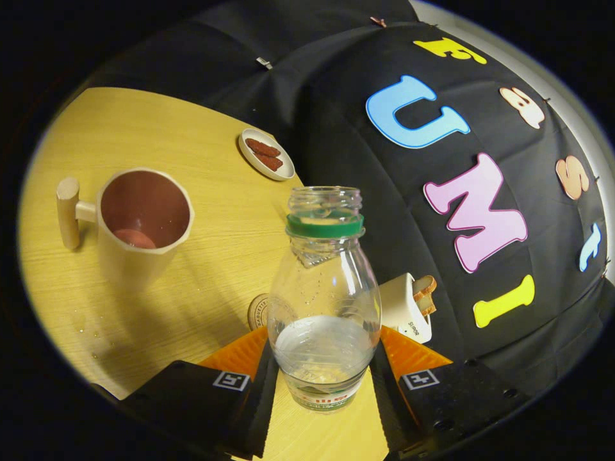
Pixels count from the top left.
Is the point at 331,96 less than 15 in away from where the picture was taken? Write 1 for yes and 0 for no. -> 0
Is the point at 496,189 less than 8.3 in away from where the picture was taken? Write 1 for yes and 0 for no. -> 0
Is the point at 355,328 less than 2 in away from where the picture was taken? Write 1 for yes and 0 for no. -> 0
Is the point at 166,285 less than 20 in away from where the picture was taken? Write 1 for yes and 0 for no. -> 1
Is the point at 476,159 less than 40 in away from where the picture was taken? Write 1 for yes and 0 for no. -> 1
Is the point at 318,294 less than 6 in away from where the picture was taken? Write 1 for yes and 0 for no. -> 1
i need the depth for the point at 343,353
Tell me briefly. -> I'd say 3.2 in.
